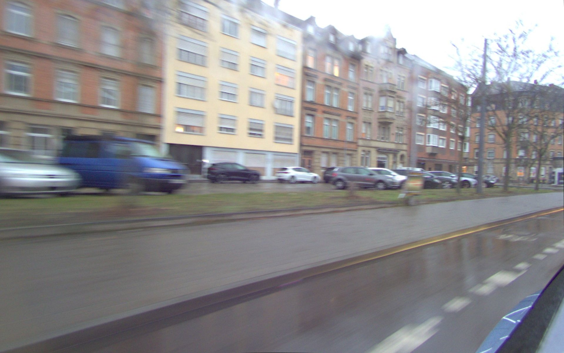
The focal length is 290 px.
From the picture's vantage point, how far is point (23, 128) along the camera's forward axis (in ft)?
57.0

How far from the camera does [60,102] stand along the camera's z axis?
722 inches

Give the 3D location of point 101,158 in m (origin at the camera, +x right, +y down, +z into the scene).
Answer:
(-5.78, -0.45, 9.53)

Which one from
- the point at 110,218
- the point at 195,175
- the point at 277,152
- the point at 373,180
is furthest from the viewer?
the point at 277,152

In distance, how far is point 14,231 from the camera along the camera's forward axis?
15.4 feet

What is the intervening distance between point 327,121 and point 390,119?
10.0 m

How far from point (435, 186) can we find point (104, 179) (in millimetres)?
20112

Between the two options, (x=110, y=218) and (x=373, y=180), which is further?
(x=373, y=180)

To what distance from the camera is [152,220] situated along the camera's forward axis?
5868mm

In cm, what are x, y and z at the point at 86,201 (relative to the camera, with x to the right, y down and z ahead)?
(-479, 69, 730)

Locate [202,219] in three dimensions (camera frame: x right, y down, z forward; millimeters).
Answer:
(-1679, 984, 6465)

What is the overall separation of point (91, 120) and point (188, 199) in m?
15.1

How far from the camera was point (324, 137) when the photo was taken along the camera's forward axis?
32.4m

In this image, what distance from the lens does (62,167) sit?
27.6ft

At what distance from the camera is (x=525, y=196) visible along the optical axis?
53.6 feet

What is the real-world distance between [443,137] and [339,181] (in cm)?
3709

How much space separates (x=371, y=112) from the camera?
37.2 meters

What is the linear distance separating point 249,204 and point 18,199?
20.9 ft

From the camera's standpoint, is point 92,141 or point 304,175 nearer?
point 92,141

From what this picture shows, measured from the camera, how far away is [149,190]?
9.41 m

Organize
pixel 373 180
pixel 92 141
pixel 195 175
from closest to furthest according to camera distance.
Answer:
pixel 92 141, pixel 373 180, pixel 195 175

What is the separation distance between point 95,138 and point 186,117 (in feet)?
45.6

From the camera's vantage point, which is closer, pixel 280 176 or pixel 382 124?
pixel 280 176
